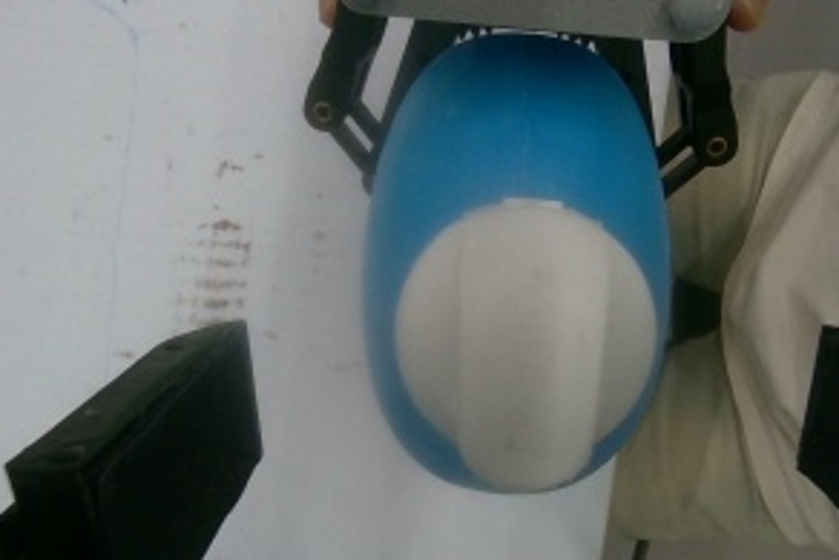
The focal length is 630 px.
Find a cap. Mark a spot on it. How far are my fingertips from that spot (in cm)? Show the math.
Where the fingertips would meet: pixel (519, 349), depth ≈ 11.4 cm
Cap: pixel (524, 351), depth ≈ 6.3 cm
Forward = object depth - fingertip depth = 6.3 - 11.4 = -5.1 cm
Right of the fingertips ≈ -0.4 cm
Down from the fingertips ≈ -0.3 cm
Distance = sqrt(forward^2 + right^2 + down^2) = sqrt((-5.1)^2 + (-0.4)^2 + (-0.3)^2) = 5.1 cm
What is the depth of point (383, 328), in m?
0.080
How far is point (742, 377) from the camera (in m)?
0.491
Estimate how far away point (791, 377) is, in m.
0.450
